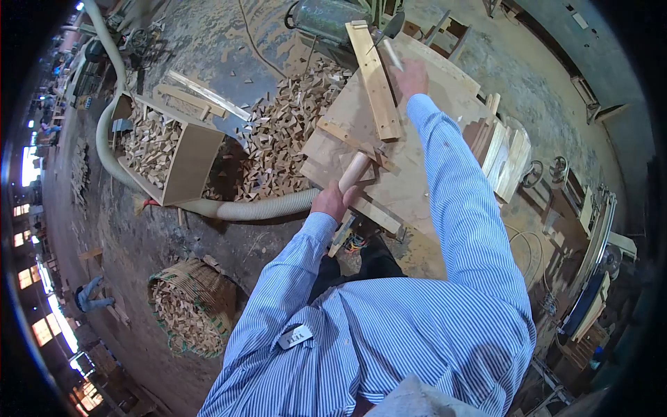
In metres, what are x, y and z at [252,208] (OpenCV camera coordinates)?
(-0.561, -0.014, 1.386)

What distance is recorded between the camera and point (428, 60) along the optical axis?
530mm

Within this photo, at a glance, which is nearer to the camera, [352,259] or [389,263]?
[389,263]

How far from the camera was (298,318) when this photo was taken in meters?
0.342

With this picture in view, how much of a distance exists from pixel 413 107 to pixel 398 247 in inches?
45.10

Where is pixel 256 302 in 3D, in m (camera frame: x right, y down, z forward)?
(-0.138, 0.163, 0.336)

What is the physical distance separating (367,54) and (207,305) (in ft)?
4.930

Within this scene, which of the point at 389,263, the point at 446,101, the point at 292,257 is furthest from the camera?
the point at 389,263

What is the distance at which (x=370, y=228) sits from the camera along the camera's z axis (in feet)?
2.825

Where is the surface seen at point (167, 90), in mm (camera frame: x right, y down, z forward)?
(-1713, -1226, 1420)

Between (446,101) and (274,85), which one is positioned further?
(274,85)

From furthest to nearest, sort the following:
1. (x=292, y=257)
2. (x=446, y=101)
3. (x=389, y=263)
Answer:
1. (x=389, y=263)
2. (x=446, y=101)
3. (x=292, y=257)

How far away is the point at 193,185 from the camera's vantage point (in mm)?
1198

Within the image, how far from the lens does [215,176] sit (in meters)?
1.528

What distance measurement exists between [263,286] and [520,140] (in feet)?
2.639

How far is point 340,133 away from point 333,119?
53 millimetres

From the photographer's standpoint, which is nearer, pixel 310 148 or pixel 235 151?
pixel 310 148

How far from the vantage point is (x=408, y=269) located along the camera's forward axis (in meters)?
1.496

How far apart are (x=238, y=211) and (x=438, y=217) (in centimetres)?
131.1

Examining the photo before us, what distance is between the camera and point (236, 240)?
1526 millimetres

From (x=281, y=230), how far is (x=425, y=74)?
1368 millimetres

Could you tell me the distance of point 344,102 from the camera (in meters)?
0.556

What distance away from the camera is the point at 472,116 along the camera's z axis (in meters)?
0.526
